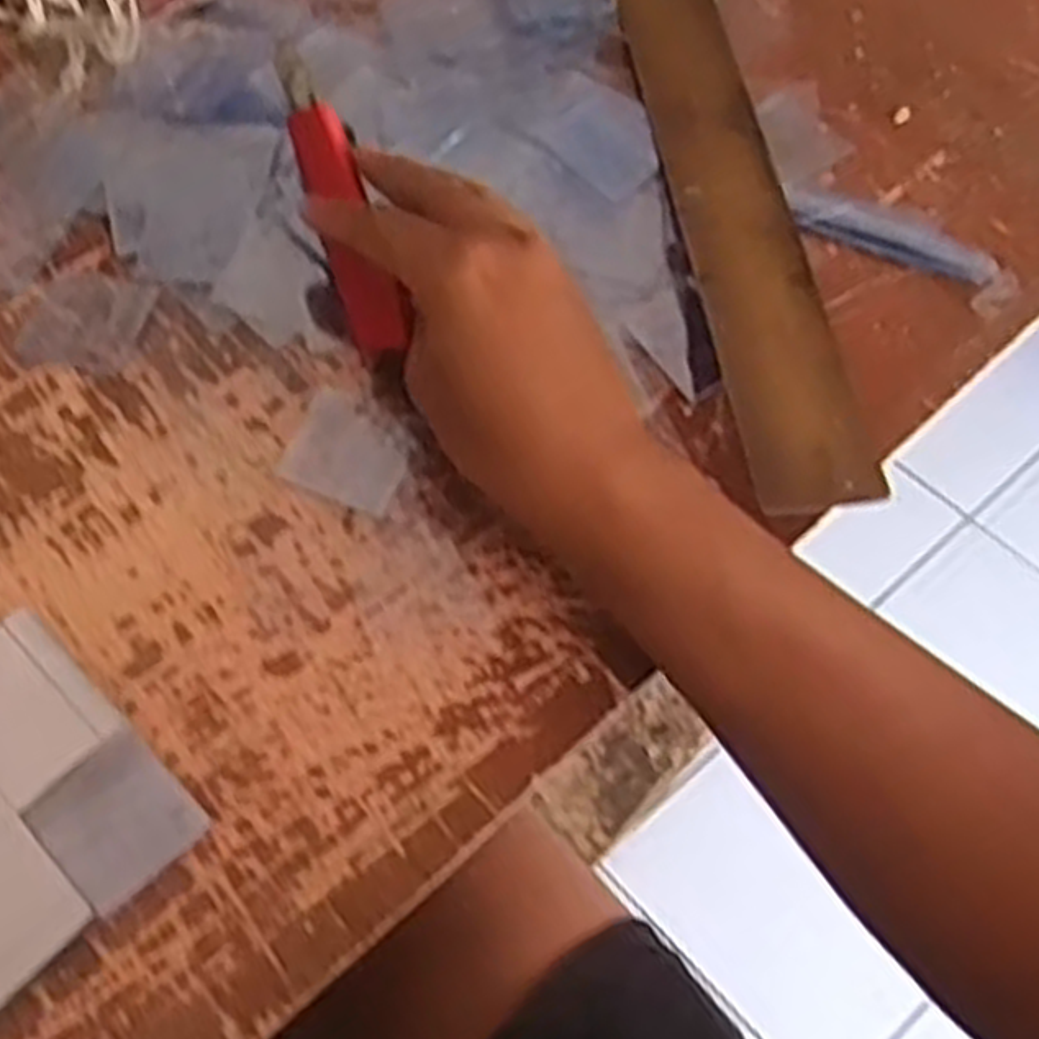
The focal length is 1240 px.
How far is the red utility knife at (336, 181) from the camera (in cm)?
52.2
